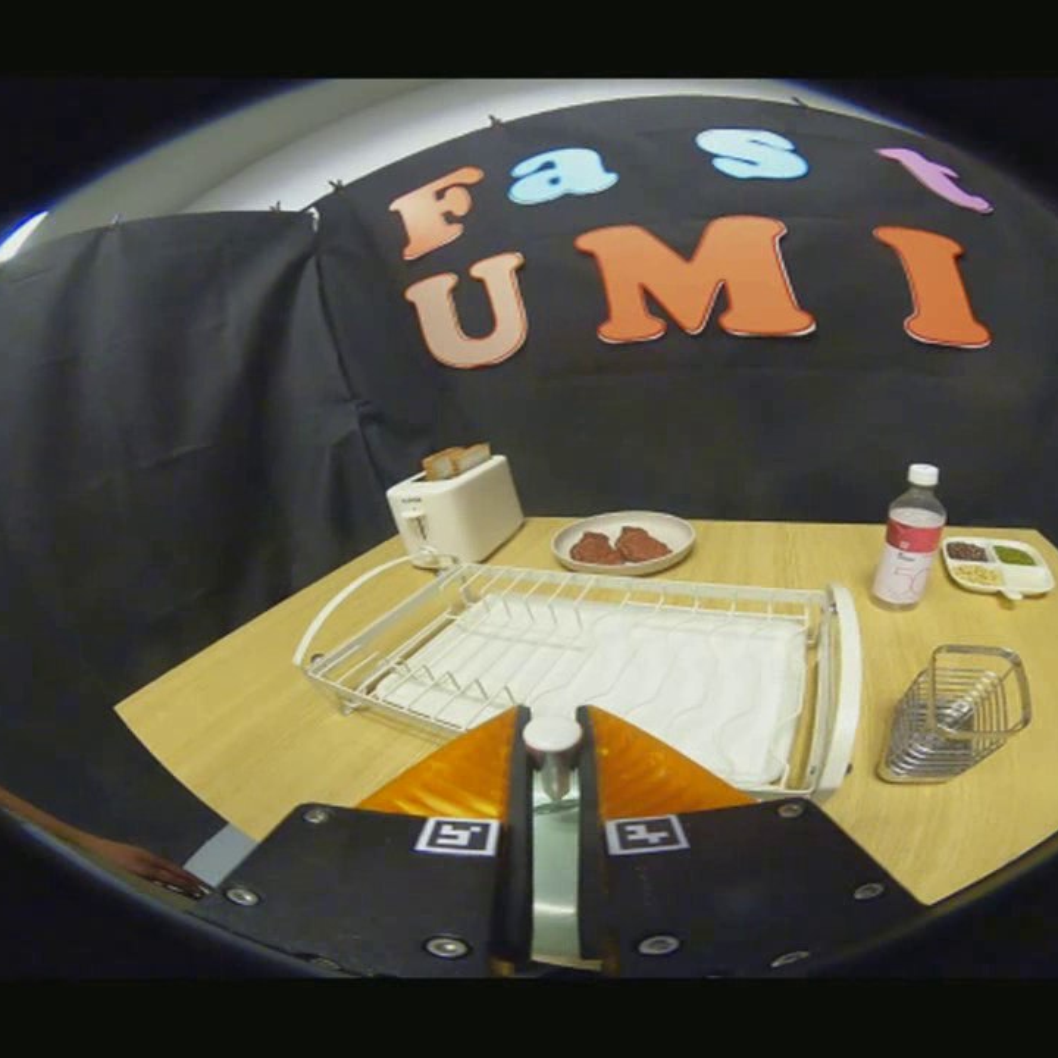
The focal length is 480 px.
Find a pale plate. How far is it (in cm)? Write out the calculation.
Location: (666, 526)
Edge pixels: (551, 543), (692, 543)
Span in pixels = 692 - 551 = 141 px
True span ≈ 20.0 cm
Distance = focal length × true span / span in pixels = 480 × 20.0 / 141 = 68.1 cm
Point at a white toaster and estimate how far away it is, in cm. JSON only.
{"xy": [457, 516], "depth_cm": 64.0}
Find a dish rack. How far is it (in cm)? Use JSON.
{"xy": [719, 663], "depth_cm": 39.6}
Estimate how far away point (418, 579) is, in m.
0.676
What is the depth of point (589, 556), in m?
0.642
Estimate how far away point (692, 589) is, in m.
0.432
